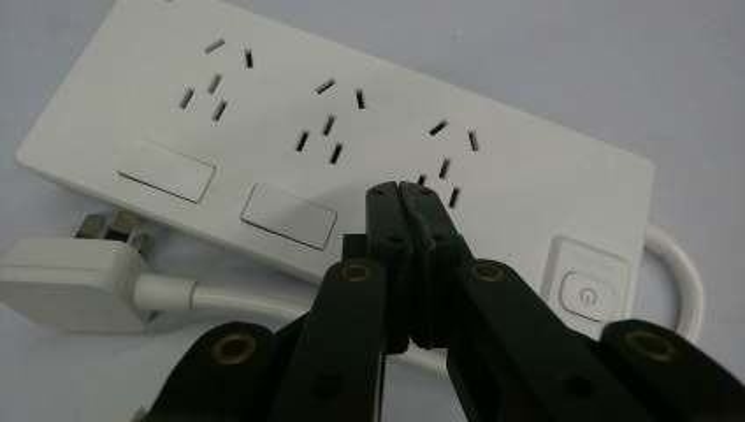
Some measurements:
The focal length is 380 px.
(1) If the power strip tows the power button located at (587, 294) behind it, which way is the pair heading in the image, left or right?
Solution: left
(2) After turning this image a quarter turn counterclockwise, is the power button located at (587, 294) below or above the power strip?
Solution: above
